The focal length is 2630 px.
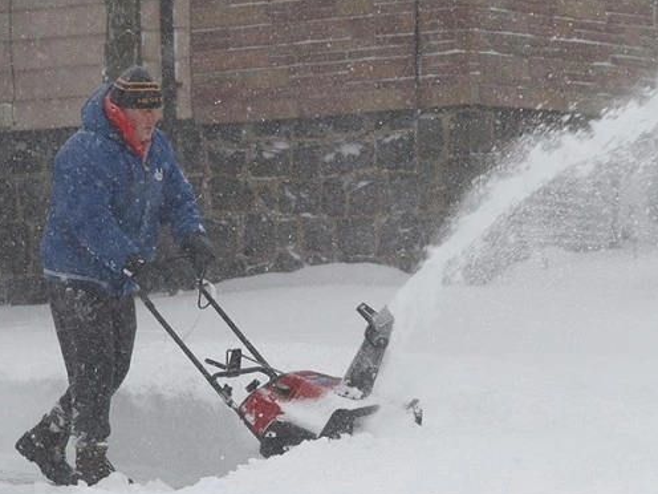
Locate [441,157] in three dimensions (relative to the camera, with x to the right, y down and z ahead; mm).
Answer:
(874, -699, 20509)

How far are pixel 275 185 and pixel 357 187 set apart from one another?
0.84 meters

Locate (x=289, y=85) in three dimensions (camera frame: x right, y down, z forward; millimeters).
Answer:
(-319, -1315, 21472)

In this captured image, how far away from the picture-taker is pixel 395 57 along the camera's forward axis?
20725 mm

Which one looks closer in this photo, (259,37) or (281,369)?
(281,369)

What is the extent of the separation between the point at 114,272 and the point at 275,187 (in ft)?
33.1

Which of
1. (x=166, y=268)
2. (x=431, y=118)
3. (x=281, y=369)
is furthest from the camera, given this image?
(x=431, y=118)

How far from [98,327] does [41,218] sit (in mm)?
11587

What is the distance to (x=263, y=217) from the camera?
21675 mm

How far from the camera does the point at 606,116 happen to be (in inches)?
866

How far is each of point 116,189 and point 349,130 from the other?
972 cm

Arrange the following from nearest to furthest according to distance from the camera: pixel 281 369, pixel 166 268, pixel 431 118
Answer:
pixel 166 268 → pixel 281 369 → pixel 431 118

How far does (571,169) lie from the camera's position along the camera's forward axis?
62.0 ft

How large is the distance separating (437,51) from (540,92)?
1063 millimetres

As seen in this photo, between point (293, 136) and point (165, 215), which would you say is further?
point (293, 136)

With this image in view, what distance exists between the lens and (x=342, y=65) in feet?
69.3

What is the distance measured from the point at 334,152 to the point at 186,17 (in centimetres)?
190

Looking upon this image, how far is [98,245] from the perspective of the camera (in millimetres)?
11169

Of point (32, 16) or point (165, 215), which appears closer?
point (165, 215)

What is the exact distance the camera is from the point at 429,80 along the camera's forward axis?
20.5 m

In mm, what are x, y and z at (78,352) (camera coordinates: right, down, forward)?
(-1100, 464, 11599)

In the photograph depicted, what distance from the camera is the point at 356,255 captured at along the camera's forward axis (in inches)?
833

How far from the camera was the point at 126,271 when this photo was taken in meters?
11.1
